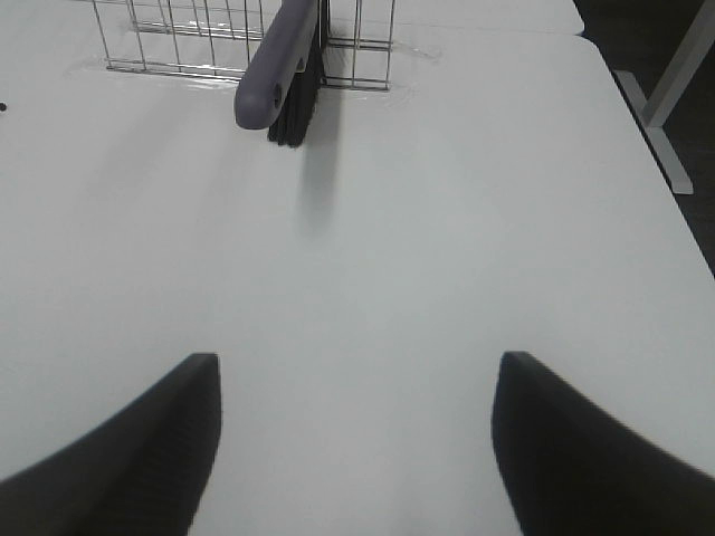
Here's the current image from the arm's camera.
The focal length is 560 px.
| point (56, 494) distance to camera | 6.7 centimetres. |
| more distant of point (419, 166) / point (366, 250) | Point (419, 166). |
| real distance point (419, 166) to point (180, 328) | 25.7 centimetres. |
| point (246, 246) depth | 44.7 centimetres. |
